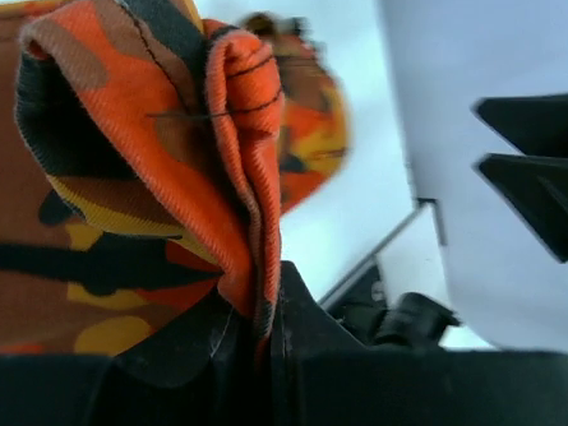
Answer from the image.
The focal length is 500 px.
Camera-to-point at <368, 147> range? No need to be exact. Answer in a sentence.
Relative to the camera, the point at <368, 147> sits at a depth of 28 in.
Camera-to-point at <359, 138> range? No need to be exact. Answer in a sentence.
Relative to the camera, the point at <359, 138> sits at a depth of 27 in.
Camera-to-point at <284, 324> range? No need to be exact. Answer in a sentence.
Relative to the camera, the point at <284, 324> sits at a depth of 4 in.
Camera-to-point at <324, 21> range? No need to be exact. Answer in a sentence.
Relative to the camera, the point at <324, 21> sits at a depth of 25 in.
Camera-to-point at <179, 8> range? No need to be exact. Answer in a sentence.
Relative to the camera, the point at <179, 8> sits at a depth of 4 in.
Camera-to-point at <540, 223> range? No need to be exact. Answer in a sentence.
Relative to the camera, the point at <540, 223> sits at a depth of 12 in.
